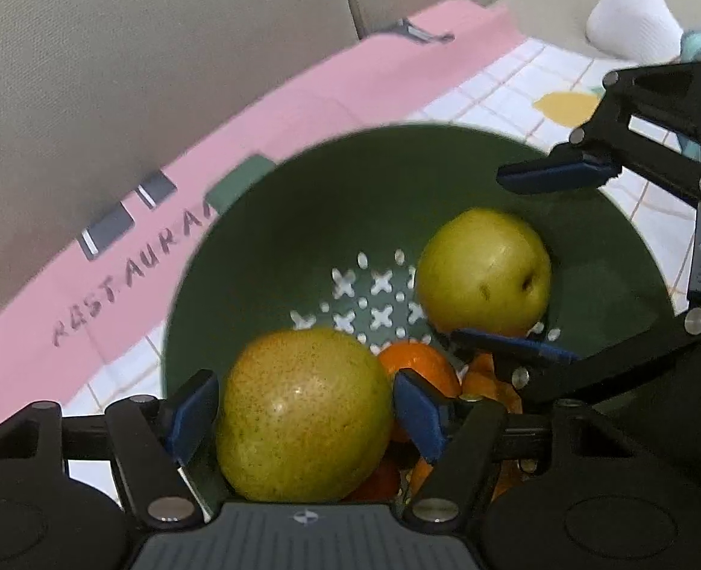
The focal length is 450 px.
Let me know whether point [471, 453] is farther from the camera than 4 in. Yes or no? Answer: no
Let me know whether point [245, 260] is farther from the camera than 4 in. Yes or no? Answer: yes
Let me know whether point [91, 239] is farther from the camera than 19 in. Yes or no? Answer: no
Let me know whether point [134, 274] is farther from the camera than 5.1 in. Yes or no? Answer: yes
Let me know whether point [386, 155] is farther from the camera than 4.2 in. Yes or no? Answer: yes
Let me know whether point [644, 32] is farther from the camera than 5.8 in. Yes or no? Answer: yes
